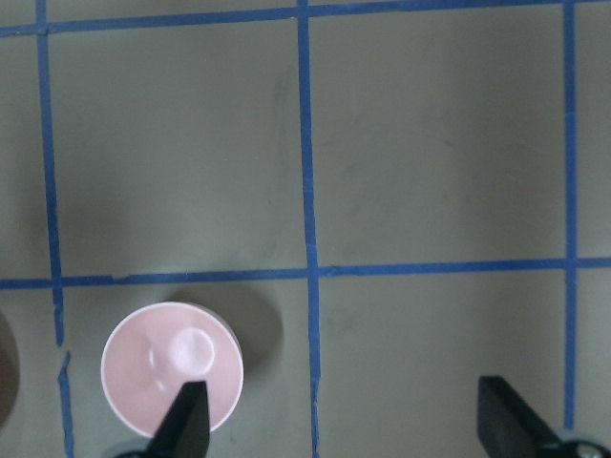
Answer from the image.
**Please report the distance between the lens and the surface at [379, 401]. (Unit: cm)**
~41.9 centimeters

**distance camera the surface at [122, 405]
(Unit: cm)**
~37.6 centimeters

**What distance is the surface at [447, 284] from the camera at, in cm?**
~40.9 centimeters

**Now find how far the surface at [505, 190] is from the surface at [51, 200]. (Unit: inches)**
~16.6 inches

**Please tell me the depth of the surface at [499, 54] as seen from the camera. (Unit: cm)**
~39.3 centimeters

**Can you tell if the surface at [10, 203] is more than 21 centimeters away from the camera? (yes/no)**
yes

